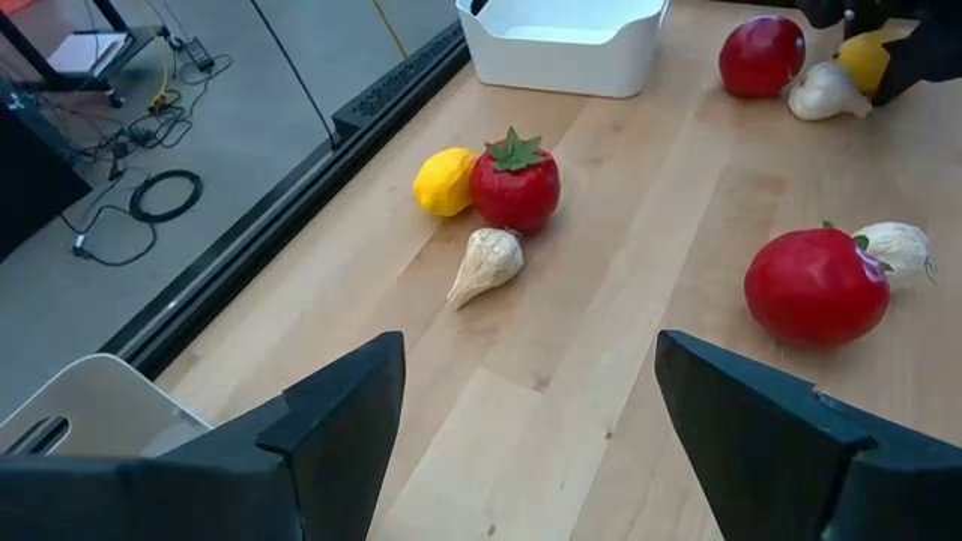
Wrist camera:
To be in line with the red tomato near (816, 284), the fingertips should slide 17 cm right.
The left-right offset of the lemon near (442, 194) with respect to the end effector is 4 cm left.
Measured from the fingertips, the garlic bulb near (492, 262) is 23 cm away.
